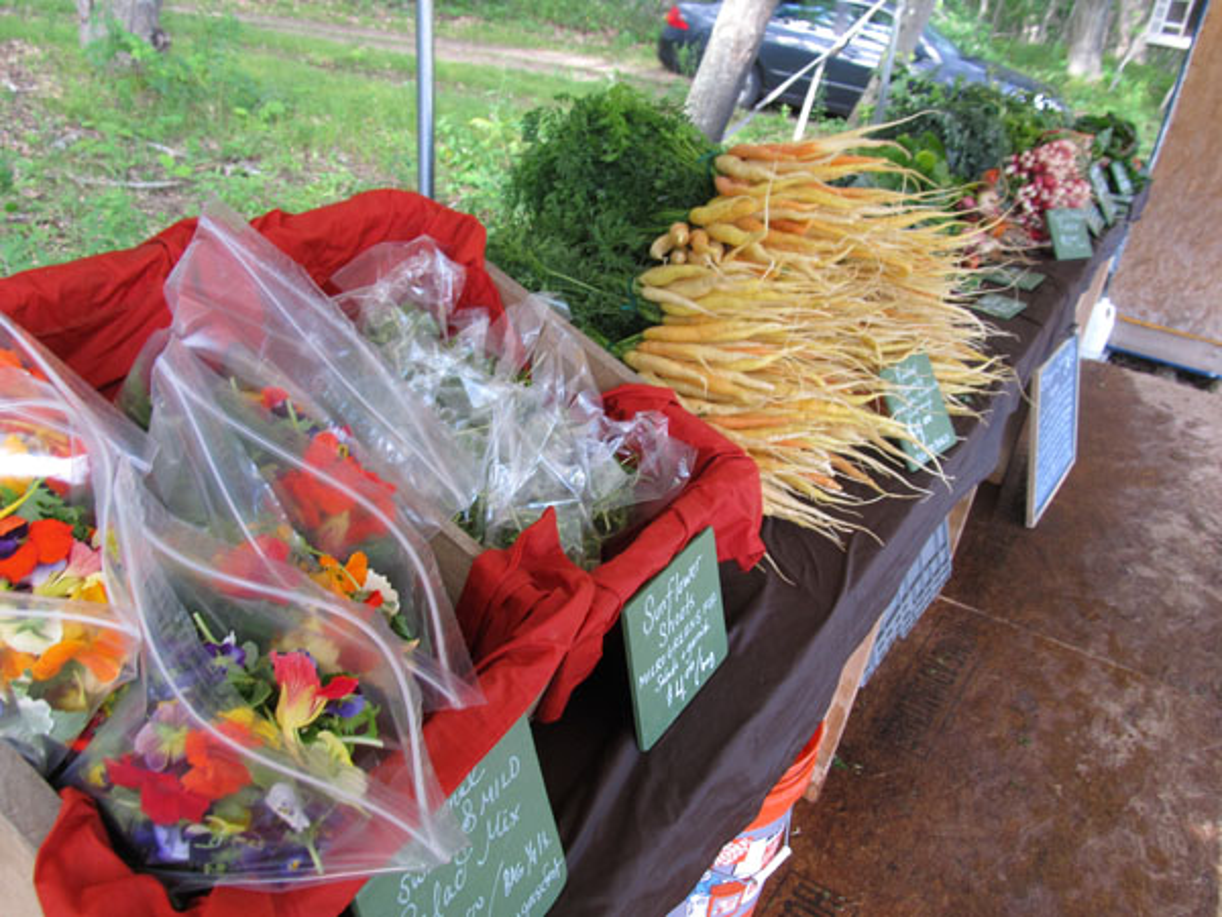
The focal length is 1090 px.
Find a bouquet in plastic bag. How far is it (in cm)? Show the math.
Pixel: (257, 724)
Opposite edges: (123, 479), (367, 871)
Span in the image = √((367 - 123)² + (871 - 479)²) = 462 px
True span ≈ 22.7 cm
Distance from the camera = focal length · true span / span in the image = 1090 · 22.7 / 462 = 53.6 cm
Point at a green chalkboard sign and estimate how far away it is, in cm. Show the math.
Pixel: (675, 636)
Opposite edges: (642, 750), (707, 528)
Span in the image = √((707 - 642)² + (750 - 528)²) = 231 px
True span ≈ 16.0 cm
Distance from the camera = focal length · true span / span in the image = 1090 · 16.0 / 231 = 75.5 cm
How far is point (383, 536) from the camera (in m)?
0.651
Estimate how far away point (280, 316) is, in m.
0.769
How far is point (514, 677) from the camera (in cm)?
62.8
